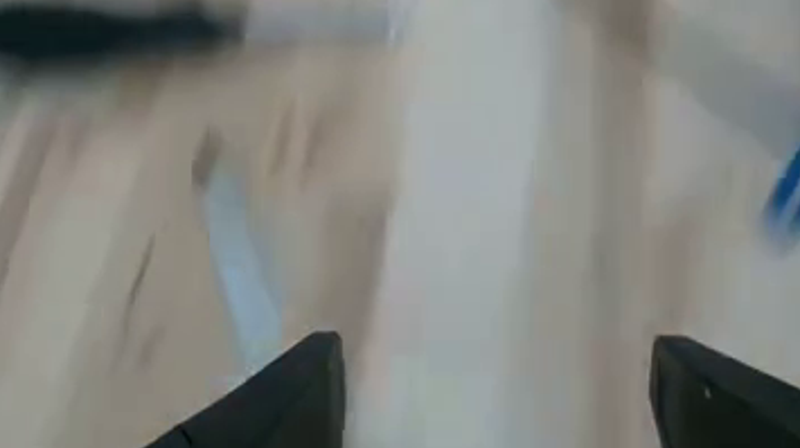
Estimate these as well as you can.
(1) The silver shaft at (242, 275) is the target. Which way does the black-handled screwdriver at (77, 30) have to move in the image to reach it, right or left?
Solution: right
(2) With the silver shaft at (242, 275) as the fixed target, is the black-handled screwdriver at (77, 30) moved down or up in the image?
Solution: down
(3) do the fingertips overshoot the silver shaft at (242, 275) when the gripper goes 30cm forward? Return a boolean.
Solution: true
